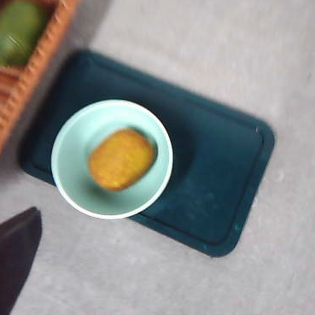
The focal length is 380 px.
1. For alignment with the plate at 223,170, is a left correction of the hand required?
No.
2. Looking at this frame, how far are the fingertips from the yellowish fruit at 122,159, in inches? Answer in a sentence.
The yellowish fruit at 122,159 is located 11.2 in from the end effector's fingertips.
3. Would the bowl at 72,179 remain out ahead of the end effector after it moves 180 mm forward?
Yes.
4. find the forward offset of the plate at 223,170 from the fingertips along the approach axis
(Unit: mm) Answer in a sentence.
The along-axis distance from the fingertips to the plate at 223,170 works out to 287 mm.
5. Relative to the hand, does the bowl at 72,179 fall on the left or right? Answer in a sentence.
Relative to the gripper, the bowl at 72,179 is on the left.
